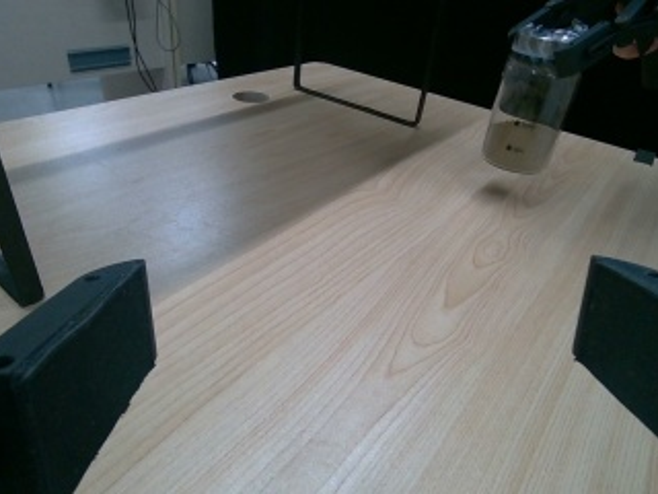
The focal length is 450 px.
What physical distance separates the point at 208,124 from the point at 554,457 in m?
0.51

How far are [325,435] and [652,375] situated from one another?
0.17 metres

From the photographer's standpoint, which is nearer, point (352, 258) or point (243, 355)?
point (243, 355)

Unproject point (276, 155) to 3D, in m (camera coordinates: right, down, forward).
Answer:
(-0.060, -0.104, 0.507)

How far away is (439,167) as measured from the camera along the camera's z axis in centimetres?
52.2

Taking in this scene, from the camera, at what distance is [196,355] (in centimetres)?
25.5

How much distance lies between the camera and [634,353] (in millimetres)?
83

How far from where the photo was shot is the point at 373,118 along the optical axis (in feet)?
2.14

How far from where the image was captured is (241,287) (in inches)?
12.17

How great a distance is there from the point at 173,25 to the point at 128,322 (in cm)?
186.9

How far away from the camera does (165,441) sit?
209 mm

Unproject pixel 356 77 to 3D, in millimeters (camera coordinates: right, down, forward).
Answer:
(52, -322, 851)

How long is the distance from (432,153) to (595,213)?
0.624ft

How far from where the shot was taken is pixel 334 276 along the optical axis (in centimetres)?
33.1

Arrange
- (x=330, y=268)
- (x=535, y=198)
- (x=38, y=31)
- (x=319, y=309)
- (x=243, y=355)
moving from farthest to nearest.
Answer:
(x=38, y=31) > (x=535, y=198) > (x=330, y=268) > (x=319, y=309) > (x=243, y=355)

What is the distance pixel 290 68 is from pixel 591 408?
77.8 centimetres

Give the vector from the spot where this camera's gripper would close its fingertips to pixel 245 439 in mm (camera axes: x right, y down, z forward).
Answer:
(-47, 85, 101)

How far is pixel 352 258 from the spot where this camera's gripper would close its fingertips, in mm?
239

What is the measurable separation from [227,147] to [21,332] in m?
0.47

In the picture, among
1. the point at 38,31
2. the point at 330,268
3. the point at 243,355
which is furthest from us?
the point at 38,31

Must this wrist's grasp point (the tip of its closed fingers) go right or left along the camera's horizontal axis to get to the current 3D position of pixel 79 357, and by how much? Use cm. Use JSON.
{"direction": "left", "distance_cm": 4.5}

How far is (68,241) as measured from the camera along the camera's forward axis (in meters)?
0.33

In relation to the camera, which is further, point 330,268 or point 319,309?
point 330,268

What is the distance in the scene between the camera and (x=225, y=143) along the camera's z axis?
1.714 ft

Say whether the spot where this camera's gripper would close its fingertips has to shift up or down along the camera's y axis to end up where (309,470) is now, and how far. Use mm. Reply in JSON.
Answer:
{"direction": "down", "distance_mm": 95}

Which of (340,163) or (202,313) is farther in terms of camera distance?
(340,163)

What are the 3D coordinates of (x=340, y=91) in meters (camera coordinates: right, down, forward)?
(0.018, -0.262, 0.756)
